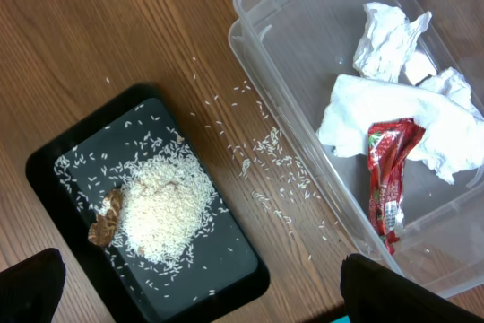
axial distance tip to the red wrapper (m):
0.21
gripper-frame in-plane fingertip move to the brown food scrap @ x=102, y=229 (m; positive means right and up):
(-0.12, -0.15)
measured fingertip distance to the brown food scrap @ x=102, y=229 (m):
0.28
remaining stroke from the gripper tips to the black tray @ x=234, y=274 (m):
0.19
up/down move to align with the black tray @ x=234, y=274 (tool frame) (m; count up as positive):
-0.21
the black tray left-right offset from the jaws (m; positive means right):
0.04
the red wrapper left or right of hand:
right
